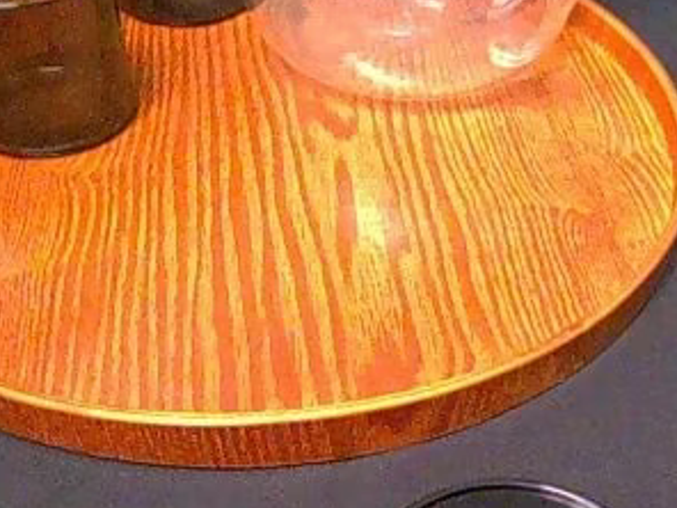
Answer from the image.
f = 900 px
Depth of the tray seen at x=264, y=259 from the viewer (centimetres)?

31.1 centimetres

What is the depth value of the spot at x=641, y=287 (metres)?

0.280 metres

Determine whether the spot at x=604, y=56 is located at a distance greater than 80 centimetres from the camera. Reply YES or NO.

NO

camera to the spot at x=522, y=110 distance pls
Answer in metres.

0.380 metres

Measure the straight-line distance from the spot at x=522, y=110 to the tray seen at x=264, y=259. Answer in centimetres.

13.7 centimetres

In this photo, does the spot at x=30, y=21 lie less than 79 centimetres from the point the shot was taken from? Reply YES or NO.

YES

